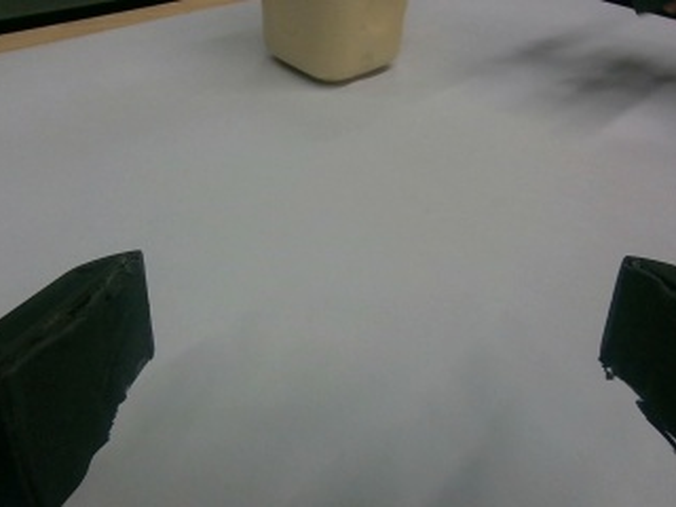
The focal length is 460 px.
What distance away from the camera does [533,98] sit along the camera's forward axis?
1.092 feet

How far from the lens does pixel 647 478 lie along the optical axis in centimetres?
14.5

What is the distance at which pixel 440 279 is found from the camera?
19.9 cm

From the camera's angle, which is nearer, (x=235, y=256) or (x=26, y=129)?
(x=235, y=256)

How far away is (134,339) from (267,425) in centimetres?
7.9

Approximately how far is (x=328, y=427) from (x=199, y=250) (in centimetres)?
9.8

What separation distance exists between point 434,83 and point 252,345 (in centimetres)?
25.6

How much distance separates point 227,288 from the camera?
0.188m

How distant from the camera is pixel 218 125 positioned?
0.278 m

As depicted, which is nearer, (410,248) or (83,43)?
(410,248)

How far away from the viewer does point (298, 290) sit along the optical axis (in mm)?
190

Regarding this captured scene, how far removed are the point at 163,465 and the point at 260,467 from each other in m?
0.029

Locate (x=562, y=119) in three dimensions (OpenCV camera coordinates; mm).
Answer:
(153, -92, 313)

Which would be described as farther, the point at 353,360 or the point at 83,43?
the point at 83,43

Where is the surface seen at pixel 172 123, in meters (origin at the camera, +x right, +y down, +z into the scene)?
(-0.101, -0.079, 0.277)

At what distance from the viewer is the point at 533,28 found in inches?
17.39

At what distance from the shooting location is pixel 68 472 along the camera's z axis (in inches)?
2.51
